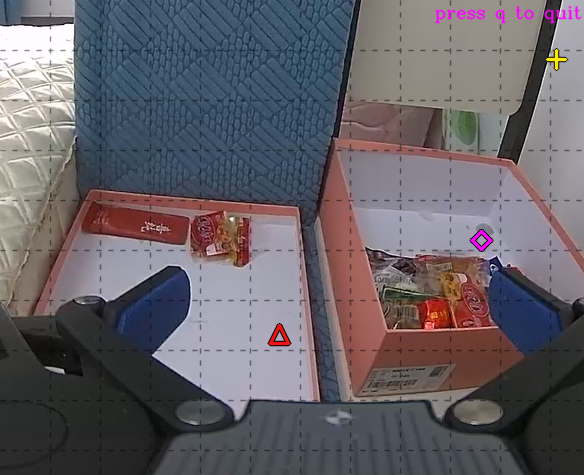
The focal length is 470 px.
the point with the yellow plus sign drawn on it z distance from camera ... 81.3 cm
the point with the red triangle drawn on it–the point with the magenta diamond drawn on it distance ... 36.5 cm
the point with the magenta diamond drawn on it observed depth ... 71.0 cm
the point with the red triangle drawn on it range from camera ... 55.6 cm
